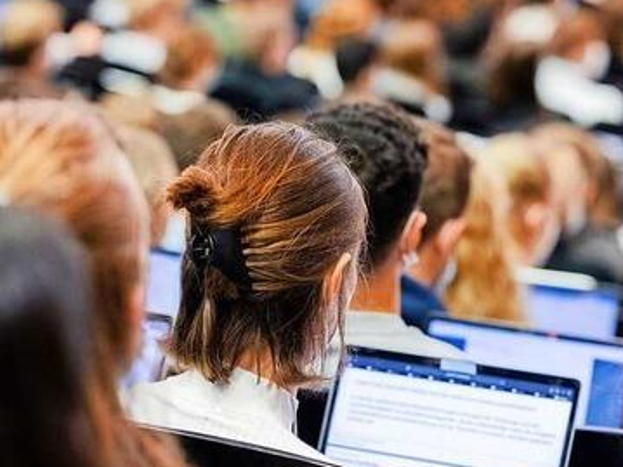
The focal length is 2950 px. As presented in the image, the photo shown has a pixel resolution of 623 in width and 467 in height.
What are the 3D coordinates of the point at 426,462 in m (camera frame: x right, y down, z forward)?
(0.18, 0.36, 4.65)

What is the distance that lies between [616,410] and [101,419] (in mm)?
3355

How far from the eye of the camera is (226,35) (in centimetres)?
1497

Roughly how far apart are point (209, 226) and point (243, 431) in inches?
11.3

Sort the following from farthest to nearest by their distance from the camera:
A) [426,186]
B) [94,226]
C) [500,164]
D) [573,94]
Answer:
[573,94] → [500,164] → [426,186] → [94,226]

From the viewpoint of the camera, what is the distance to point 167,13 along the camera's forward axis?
13.0m

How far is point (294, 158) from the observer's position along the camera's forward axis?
4089 mm

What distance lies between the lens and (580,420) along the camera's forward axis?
520cm

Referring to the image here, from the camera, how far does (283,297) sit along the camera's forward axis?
13.5 feet

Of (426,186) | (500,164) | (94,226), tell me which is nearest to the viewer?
(94,226)

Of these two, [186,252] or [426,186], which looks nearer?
[186,252]

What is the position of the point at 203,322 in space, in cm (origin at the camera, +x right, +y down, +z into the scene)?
(-15, 12, 416)

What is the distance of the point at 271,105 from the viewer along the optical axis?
12404mm

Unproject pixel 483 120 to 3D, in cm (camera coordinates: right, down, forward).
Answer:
(72, -48, 1246)

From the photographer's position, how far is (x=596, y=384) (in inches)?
212

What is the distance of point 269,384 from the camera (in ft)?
13.6

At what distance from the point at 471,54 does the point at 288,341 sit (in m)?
11.5

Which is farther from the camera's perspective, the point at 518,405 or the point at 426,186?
the point at 426,186

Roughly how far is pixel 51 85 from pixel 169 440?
5.45 m

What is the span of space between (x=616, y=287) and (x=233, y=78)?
522 cm

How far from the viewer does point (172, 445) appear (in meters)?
2.98

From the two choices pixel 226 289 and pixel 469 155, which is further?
pixel 469 155

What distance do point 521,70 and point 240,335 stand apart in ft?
25.3
